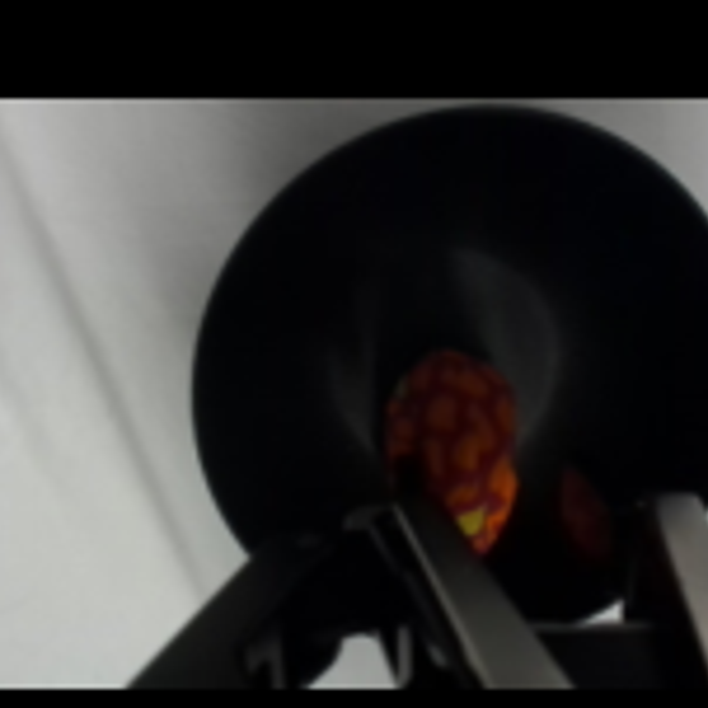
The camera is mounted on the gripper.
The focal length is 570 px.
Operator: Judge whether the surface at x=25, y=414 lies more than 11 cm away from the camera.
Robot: yes
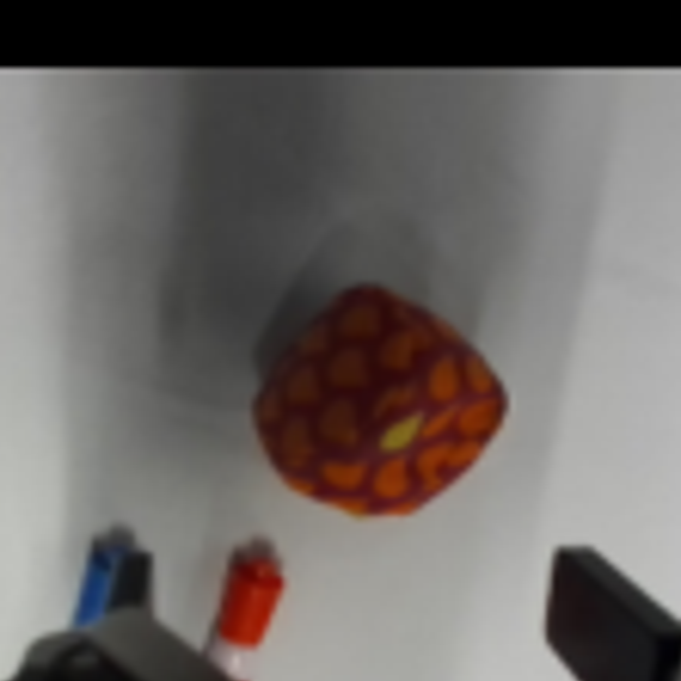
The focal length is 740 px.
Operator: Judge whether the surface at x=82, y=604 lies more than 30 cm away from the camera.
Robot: no
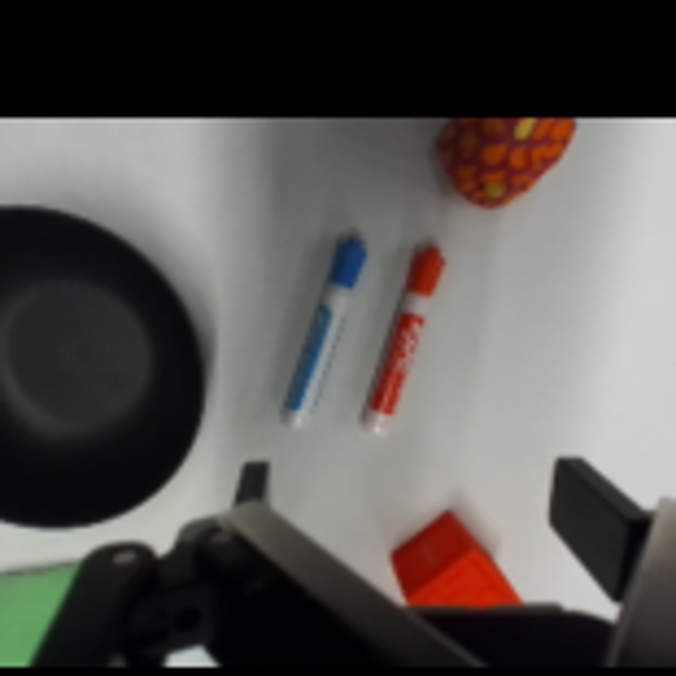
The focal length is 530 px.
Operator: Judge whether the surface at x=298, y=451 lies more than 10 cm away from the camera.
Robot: yes
